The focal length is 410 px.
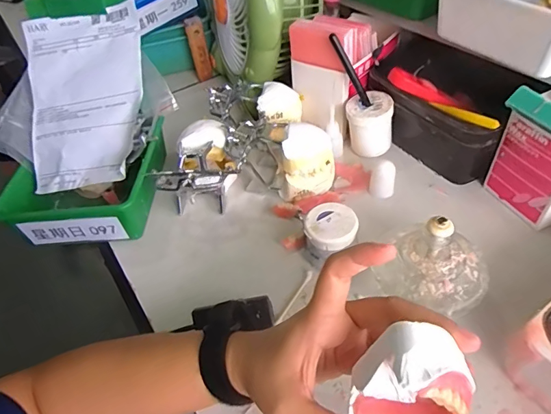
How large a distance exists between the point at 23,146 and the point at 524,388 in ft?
1.81

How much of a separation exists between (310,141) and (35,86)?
331 millimetres

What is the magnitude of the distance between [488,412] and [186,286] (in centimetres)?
28.4

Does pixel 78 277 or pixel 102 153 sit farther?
pixel 78 277

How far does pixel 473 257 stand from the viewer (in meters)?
0.34

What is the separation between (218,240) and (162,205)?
92 millimetres

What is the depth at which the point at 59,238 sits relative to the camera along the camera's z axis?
1.461ft

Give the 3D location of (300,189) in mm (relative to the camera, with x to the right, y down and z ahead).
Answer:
(29, -20, 481)

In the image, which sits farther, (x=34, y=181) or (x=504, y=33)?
(x=34, y=181)

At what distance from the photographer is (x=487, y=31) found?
0.43 meters

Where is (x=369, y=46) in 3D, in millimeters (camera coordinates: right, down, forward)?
(116, -199, 508)

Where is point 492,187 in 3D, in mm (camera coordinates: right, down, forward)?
(250, -22, 473)

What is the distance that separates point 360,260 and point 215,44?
0.57 m

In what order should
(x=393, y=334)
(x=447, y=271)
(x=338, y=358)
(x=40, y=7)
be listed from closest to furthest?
(x=393, y=334), (x=338, y=358), (x=447, y=271), (x=40, y=7)

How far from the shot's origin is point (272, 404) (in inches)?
9.44

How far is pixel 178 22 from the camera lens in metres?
0.67

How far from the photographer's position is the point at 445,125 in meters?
0.45

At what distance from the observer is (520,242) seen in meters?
0.43

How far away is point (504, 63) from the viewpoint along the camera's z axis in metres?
0.44

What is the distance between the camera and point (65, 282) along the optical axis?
174.4 cm

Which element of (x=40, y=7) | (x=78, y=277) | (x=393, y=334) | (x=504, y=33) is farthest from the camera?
(x=78, y=277)

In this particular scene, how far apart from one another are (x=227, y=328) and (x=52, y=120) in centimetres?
33.5
